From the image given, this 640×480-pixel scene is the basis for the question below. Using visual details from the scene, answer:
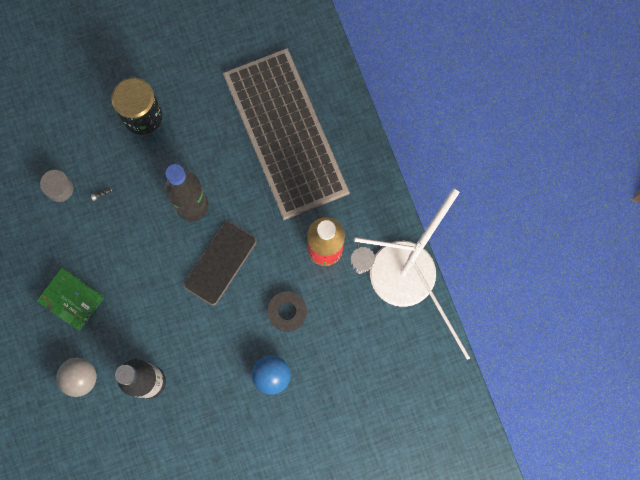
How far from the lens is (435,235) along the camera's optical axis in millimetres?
2746

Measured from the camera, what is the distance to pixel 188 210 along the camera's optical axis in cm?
170.9

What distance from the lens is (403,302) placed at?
1760mm

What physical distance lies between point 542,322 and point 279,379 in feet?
4.014

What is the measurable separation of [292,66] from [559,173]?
3.925 feet

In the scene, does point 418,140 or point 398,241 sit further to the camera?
point 418,140

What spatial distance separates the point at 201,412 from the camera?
173.4 cm

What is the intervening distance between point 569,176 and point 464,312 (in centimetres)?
49.1

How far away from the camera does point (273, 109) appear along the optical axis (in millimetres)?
1825

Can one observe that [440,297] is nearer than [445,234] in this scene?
Yes

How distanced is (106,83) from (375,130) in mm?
510

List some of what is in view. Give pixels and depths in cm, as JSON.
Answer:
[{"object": "bottle", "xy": [185, 193], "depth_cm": 163.7}]

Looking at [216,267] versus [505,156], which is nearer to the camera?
[216,267]

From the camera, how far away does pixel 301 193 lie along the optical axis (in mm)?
1792

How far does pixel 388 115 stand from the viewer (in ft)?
9.220

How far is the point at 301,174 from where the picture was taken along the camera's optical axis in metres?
1.802

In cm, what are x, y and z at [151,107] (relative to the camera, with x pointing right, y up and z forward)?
(-29.5, 23.2, 173.1)

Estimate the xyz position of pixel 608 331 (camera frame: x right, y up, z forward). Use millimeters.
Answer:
(788, -250, 2700)
